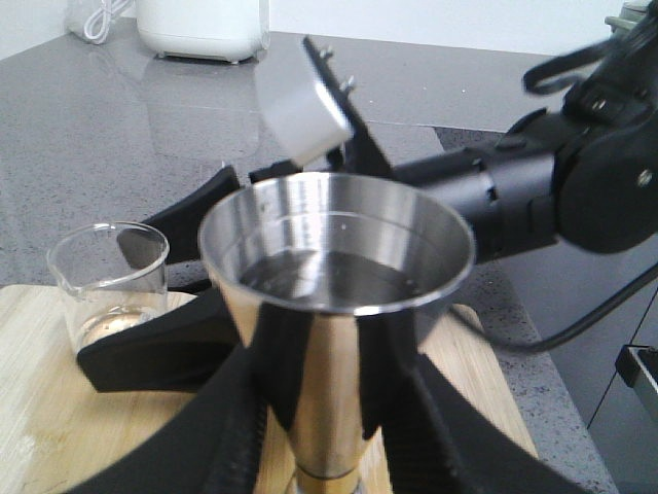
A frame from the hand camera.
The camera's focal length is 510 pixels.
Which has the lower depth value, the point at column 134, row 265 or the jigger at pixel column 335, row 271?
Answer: the jigger at pixel column 335, row 271
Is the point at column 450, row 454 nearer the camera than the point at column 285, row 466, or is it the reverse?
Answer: the point at column 450, row 454
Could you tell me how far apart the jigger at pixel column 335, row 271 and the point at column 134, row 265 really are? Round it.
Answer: about 16 cm
